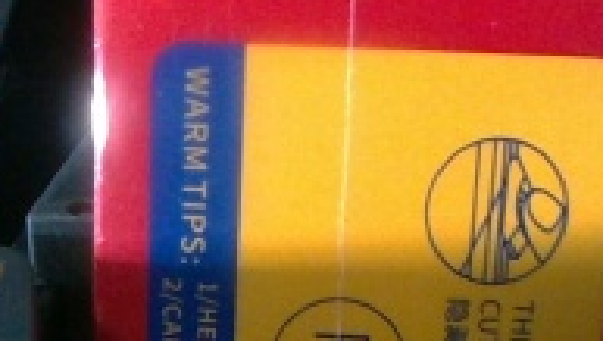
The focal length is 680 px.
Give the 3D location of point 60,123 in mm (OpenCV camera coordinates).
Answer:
(-332, -65, 915)

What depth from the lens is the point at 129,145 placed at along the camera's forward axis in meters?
0.068

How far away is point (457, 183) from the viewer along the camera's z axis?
2.72 inches

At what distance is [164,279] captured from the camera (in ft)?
0.233

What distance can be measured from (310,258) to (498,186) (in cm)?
2.0

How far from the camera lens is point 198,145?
6.8 cm

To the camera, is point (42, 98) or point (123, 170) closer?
point (123, 170)

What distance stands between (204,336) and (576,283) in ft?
0.128

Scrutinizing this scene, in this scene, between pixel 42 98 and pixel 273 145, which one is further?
pixel 42 98

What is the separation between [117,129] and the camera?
2.65 inches

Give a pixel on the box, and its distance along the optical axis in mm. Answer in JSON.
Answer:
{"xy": [404, 123], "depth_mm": 67}

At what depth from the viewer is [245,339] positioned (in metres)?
0.073

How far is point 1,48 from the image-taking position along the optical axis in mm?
845

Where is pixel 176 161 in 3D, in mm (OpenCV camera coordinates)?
(-13, -1, 68)

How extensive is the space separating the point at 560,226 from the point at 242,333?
34mm

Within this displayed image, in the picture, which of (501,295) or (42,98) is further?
(42,98)

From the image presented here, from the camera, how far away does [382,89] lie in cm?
6.7
